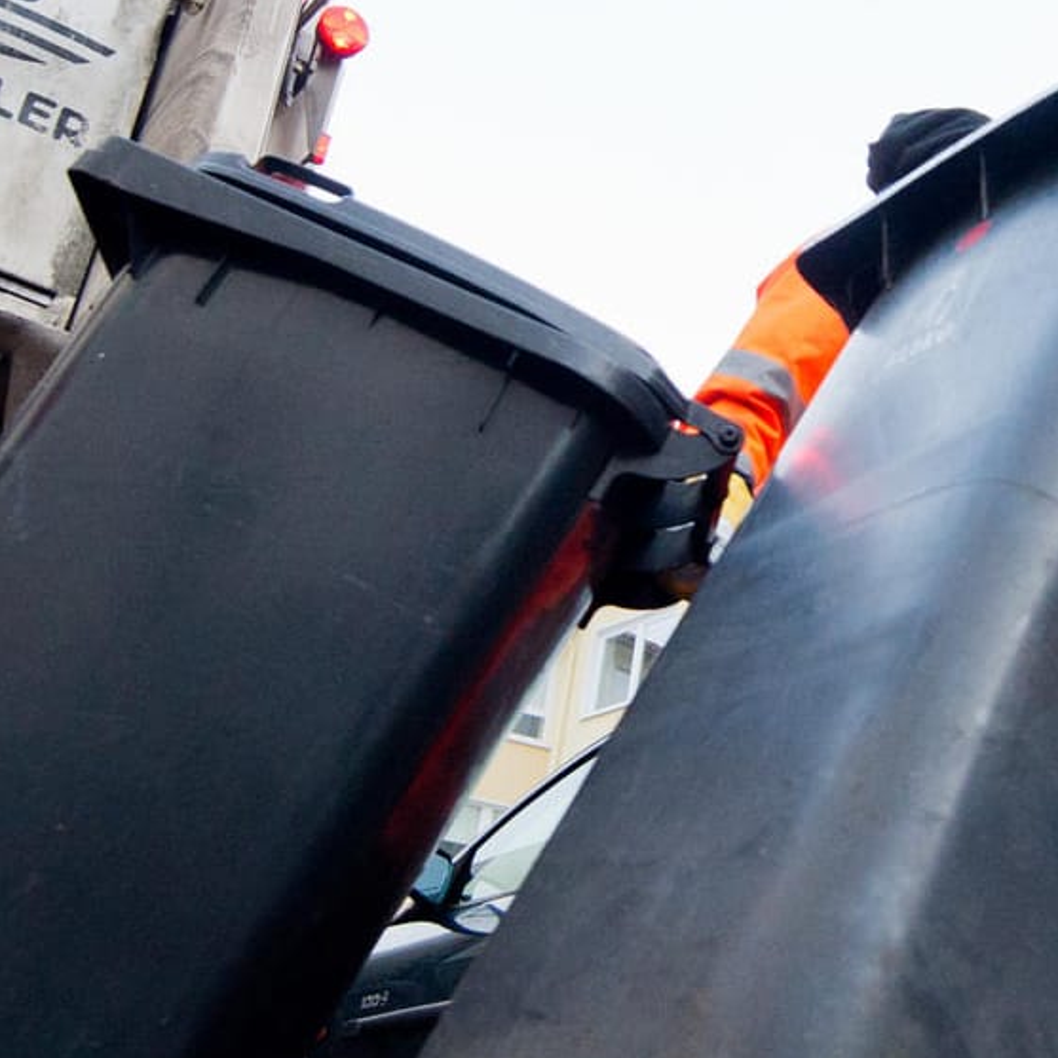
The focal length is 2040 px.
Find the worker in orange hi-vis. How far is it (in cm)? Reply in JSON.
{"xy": [808, 318], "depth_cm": 238.1}
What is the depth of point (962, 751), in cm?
152.6
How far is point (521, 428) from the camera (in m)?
2.070
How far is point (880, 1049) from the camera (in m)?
1.430
